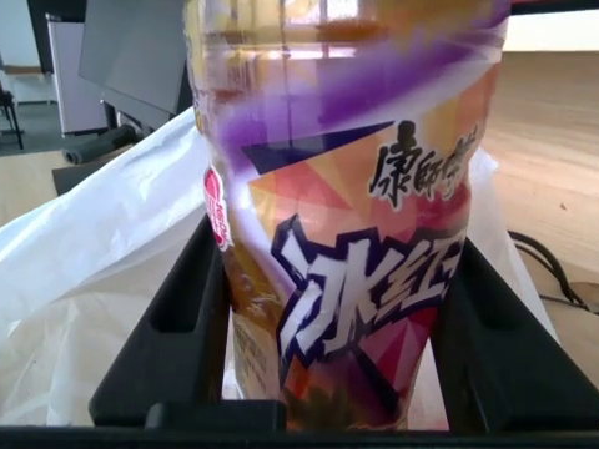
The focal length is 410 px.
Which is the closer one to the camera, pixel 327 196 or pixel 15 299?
pixel 327 196

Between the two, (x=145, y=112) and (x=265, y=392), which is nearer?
(x=265, y=392)

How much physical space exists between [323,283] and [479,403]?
3.5 cm

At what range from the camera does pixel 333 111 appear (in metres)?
0.063

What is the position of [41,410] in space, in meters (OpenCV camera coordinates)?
(-0.104, 0.075, 0.161)

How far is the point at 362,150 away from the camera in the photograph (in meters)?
0.066

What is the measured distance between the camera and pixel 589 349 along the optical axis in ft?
0.714

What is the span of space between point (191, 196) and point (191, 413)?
0.143m

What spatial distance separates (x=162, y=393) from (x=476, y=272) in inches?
2.83

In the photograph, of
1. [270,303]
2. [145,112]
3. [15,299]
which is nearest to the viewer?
[270,303]

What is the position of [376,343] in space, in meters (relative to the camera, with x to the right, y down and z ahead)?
(0.016, 0.025, 0.085)

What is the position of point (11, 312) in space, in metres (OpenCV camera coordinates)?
(-0.126, 0.038, 0.175)

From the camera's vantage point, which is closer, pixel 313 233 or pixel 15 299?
pixel 313 233

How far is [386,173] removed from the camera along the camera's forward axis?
0.223 ft

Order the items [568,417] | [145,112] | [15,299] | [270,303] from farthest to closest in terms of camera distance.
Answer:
[145,112] → [15,299] → [270,303] → [568,417]

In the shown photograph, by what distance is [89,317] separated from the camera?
0.615ft

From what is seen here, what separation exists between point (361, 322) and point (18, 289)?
0.533 feet

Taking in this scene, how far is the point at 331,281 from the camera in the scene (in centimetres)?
7.7

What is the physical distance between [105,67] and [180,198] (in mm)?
345

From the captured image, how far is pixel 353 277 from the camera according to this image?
0.076 m

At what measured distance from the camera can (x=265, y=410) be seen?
63 millimetres

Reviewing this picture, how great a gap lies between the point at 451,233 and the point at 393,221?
0.053 ft

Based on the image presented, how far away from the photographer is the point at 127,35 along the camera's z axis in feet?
1.230
